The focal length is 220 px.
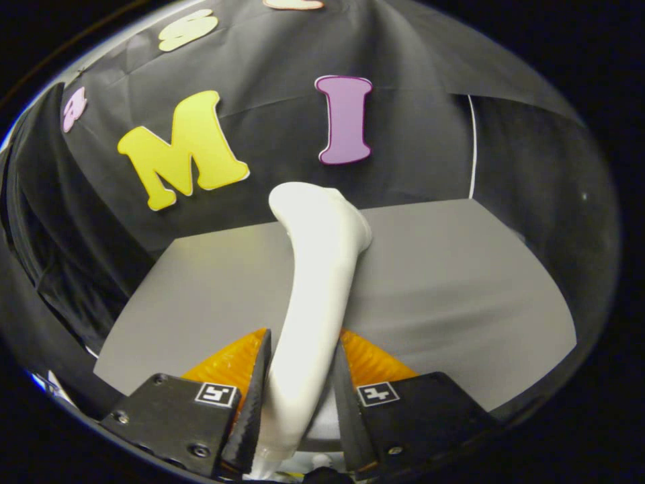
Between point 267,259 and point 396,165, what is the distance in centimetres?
55.4

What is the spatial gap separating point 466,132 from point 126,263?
85.4 cm

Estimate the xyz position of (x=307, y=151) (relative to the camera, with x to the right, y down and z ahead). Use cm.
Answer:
(-3.6, -28.2, 55.1)

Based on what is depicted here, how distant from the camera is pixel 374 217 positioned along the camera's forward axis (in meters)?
0.25

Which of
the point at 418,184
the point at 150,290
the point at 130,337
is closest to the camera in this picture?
the point at 130,337

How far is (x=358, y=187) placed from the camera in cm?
66.4

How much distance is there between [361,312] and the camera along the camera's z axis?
5.87 inches

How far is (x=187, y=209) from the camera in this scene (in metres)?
0.56

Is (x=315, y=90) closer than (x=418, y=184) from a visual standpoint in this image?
Yes

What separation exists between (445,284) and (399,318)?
0.05 m

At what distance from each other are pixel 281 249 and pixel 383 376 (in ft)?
0.63

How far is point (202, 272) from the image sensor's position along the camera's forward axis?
22.8cm

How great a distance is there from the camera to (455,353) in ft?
0.33

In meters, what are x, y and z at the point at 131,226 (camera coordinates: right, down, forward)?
(-0.678, -0.073, 0.566)

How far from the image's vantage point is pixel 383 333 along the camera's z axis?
0.13m

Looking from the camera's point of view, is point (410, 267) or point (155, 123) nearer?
point (410, 267)

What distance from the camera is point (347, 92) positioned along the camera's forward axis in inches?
17.85

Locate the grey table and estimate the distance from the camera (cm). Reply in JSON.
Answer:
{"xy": [458, 296], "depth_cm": 13.8}
